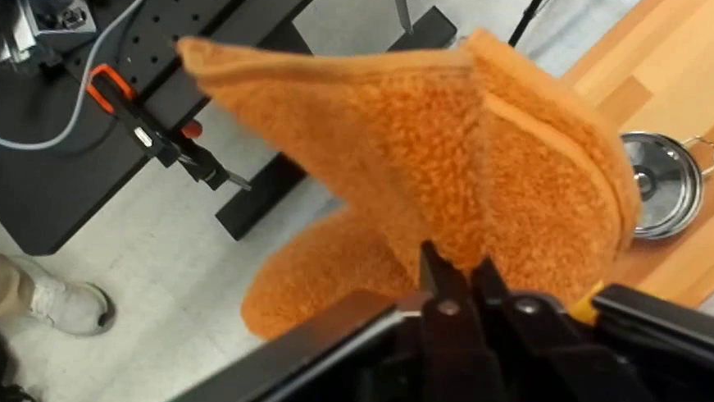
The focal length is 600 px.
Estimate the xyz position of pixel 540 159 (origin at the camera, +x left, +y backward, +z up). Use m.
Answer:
(-0.050, -0.163, 0.011)

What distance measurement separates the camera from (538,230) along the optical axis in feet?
0.544

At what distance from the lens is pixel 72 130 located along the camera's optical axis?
509mm

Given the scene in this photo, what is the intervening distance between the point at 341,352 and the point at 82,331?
3.824 ft

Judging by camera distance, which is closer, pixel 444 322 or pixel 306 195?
pixel 444 322

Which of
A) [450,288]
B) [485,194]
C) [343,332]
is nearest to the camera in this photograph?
[343,332]

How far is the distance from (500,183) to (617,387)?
82mm

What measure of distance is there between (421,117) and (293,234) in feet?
3.226

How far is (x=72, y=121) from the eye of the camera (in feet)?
1.654

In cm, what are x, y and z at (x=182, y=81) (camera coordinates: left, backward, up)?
(14.7, -51.3, 10.0)

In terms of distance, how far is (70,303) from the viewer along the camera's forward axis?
3.606 feet

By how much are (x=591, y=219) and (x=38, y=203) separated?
48.1 centimetres

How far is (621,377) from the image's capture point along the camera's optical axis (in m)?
0.094

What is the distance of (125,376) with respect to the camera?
1148 mm

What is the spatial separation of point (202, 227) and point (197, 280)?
0.335ft

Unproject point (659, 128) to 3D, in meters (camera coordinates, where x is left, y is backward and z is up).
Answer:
(-0.284, -0.563, 0.068)

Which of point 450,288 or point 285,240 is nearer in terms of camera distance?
point 450,288

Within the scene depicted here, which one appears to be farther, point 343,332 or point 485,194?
point 485,194

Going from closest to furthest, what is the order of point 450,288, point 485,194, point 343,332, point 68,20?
point 343,332, point 450,288, point 485,194, point 68,20

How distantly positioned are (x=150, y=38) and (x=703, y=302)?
53.4 cm

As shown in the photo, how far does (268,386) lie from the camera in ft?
0.322

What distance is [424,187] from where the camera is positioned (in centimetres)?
15.6

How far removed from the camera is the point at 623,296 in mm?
125
